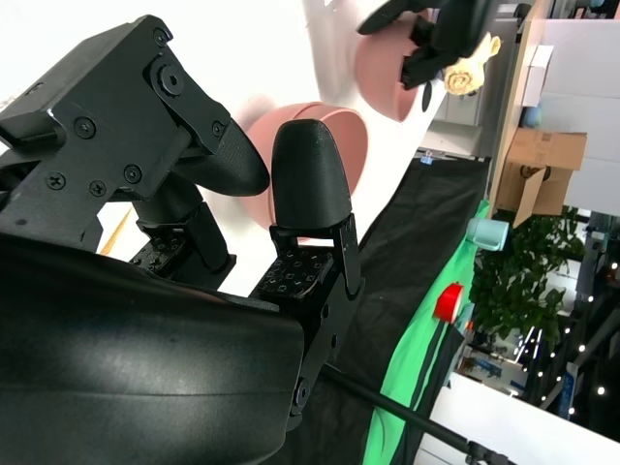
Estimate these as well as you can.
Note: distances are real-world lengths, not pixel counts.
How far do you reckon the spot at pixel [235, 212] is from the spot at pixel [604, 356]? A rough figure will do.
~184in
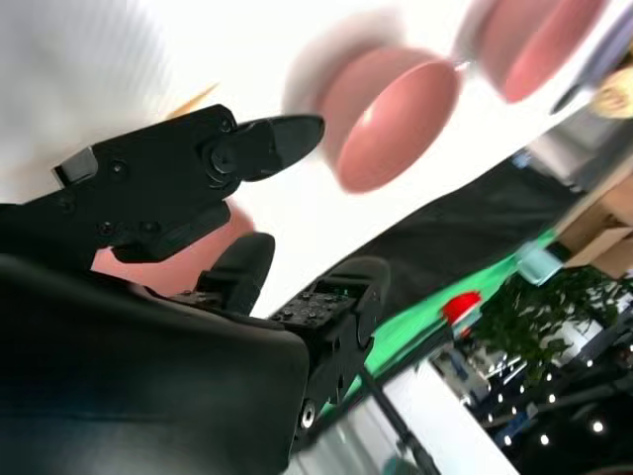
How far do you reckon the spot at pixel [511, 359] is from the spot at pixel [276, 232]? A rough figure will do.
~151in
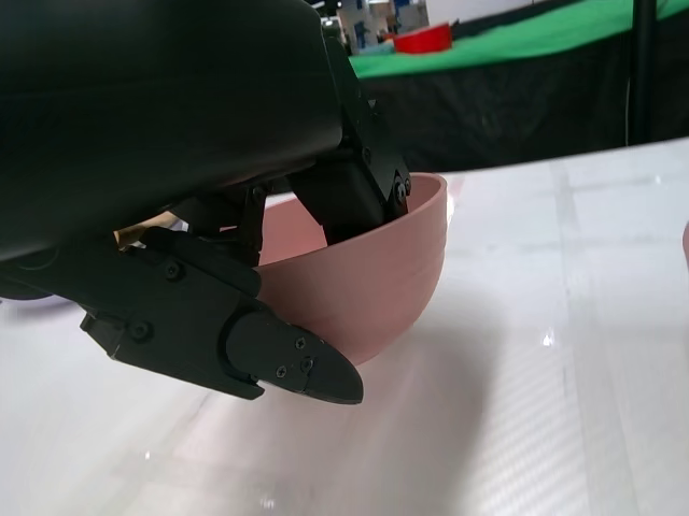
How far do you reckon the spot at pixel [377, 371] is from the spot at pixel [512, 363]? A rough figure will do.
~2in
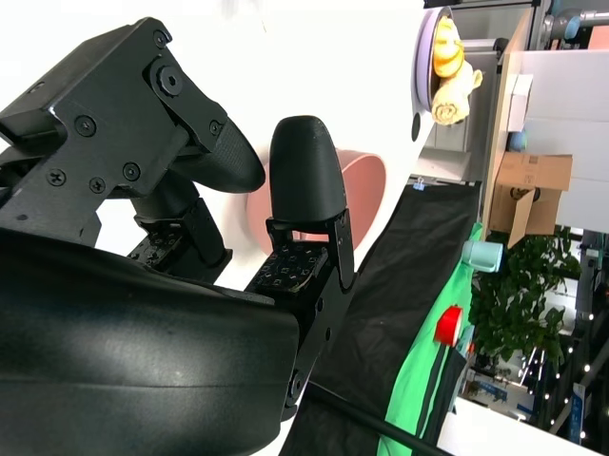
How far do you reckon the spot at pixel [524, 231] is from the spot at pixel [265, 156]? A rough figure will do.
~77in
